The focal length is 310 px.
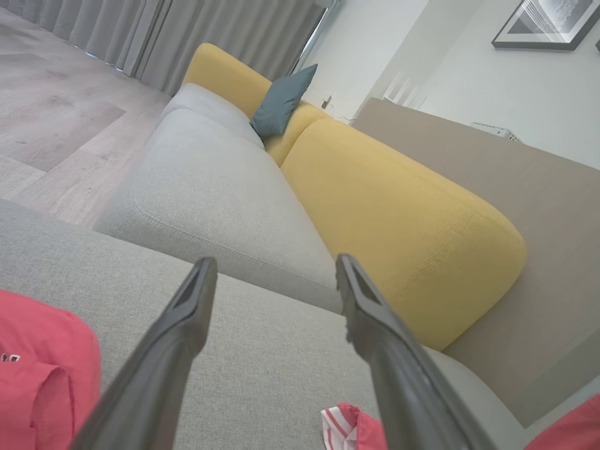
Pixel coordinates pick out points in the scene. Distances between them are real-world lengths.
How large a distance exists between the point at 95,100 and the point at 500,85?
7.352 ft

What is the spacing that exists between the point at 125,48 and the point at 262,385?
370.0cm

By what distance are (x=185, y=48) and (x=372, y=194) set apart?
10.343ft

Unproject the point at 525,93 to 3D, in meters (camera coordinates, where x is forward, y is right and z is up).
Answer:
(1.343, 0.942, 0.551)

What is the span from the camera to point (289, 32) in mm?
3350

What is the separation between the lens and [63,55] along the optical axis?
2.293 meters

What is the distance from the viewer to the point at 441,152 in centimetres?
121.5

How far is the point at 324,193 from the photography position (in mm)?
1139

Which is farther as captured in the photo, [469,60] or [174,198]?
[469,60]

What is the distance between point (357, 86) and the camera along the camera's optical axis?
2014 mm

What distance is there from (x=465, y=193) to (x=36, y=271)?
83.2cm

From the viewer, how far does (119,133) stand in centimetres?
161.4

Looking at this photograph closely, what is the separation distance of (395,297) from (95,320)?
62.5cm

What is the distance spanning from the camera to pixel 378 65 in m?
1.887

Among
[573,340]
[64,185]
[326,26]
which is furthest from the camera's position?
[326,26]

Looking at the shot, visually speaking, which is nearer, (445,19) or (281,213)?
(281,213)

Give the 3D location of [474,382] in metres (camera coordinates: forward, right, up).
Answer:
(0.647, 0.368, -0.333)

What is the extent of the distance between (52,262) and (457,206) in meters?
0.734

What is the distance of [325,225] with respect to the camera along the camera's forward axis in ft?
3.421

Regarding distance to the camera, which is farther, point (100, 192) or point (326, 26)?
point (326, 26)

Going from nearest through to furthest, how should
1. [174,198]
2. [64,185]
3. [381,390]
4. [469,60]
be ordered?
[381,390]
[174,198]
[64,185]
[469,60]

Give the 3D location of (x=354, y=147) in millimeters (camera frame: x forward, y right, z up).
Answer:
(1127, 194, 278)

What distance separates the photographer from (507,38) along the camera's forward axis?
150.5 cm
